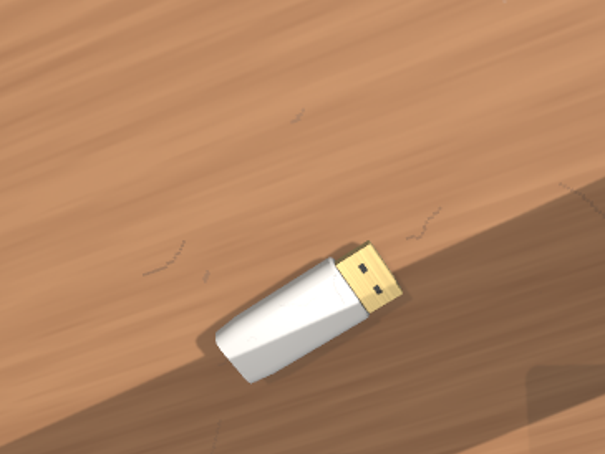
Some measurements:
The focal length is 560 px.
[request] Along the viewing direction, how far away is the plug at pixel (307,312)? Measure in mm. Tell me briefly.
[reply] About 122 mm from the camera.
[request] How far from the camera would you say the spot at pixel (57,310) is? Measure in mm. Tell me briefly.
[reply] The camera is 129 mm from the spot at pixel (57,310).
[request] How much distance separates the camera from the spot at pixel (454,337)? Measure in mm. Tell me briefly.
[reply] The spot at pixel (454,337) sits about 133 mm away.
[request] How far into the scene is the spot at pixel (363,204), counting from the camera? Measure in mm. Tell me briefly.
[reply] 122 mm, roughly.
[request] I'd like the distance from the camera to the spot at pixel (317,103). Measure in mm. Tell me briefly.
[reply] Its depth is about 116 mm.
[request] Estimate how far from the lens the spot at pixel (7,423) is. Measure in mm. Tell me briefly.
[reply] 138 mm from the camera.
[request] Estimate how far from the lens the spot at pixel (395,415) is. Measure in mm. Tell me briefly.
[reply] Maybe 139 mm.
